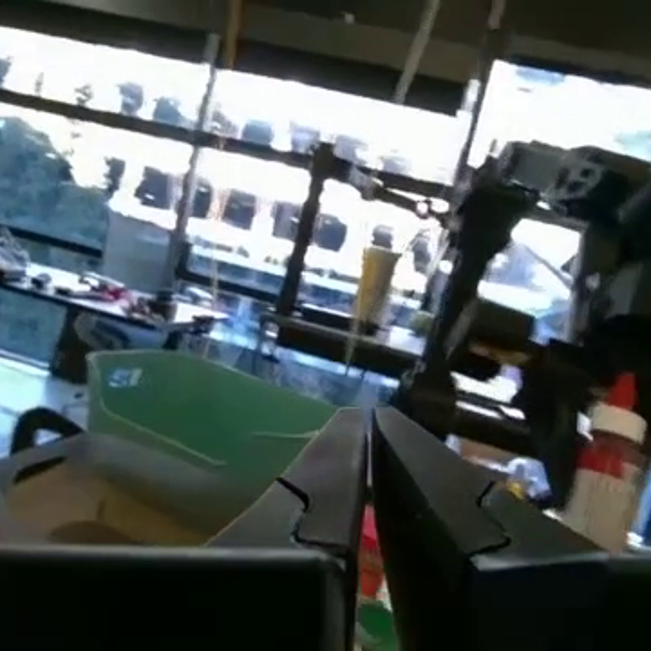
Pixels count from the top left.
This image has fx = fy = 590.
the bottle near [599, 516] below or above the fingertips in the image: Below.
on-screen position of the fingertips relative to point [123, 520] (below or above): Above.
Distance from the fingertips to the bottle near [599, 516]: 25 centimetres.
